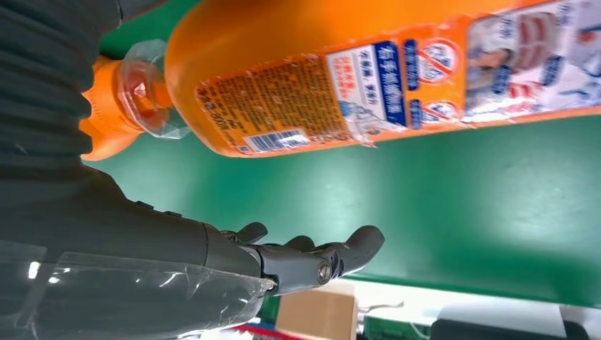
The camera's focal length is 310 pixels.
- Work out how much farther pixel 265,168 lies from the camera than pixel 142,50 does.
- 4.9 inches.
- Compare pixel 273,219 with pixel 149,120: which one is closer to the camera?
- Pixel 149,120.
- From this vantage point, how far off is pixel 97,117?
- 7.8 inches.
